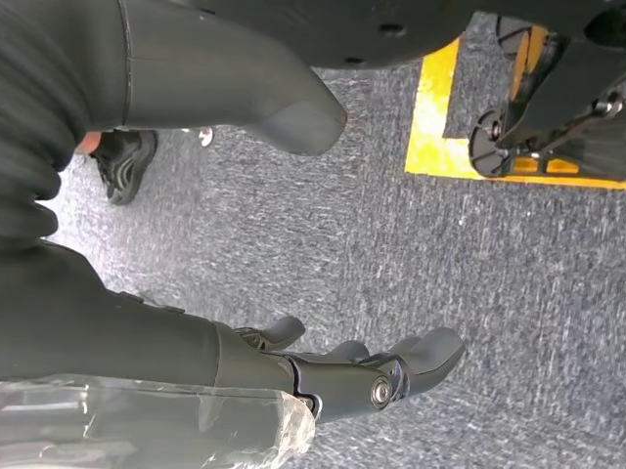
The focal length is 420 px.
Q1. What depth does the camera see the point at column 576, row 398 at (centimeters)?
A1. 55.6

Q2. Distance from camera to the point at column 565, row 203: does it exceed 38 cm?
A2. yes

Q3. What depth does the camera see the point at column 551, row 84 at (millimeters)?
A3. 316

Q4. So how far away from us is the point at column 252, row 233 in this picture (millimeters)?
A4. 1065

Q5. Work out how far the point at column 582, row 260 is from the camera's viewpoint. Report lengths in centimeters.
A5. 56.4

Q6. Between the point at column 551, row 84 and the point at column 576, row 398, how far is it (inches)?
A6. 18.2

